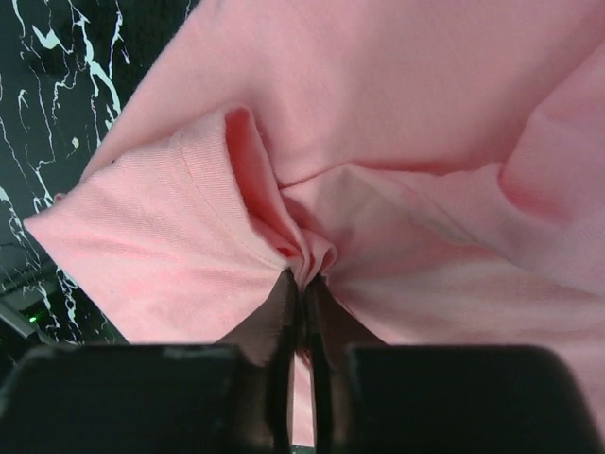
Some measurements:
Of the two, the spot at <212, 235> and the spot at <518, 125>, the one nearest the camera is the spot at <518, 125>.
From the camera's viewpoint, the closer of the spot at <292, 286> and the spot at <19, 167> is the spot at <292, 286>.
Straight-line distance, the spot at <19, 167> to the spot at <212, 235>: 17.4 centimeters.
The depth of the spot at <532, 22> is 8.3 centimeters.
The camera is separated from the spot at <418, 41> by 9.4 centimeters.
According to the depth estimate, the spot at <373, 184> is 11.2 centimeters from the camera.
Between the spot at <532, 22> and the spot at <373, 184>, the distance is 5.4 centimeters.
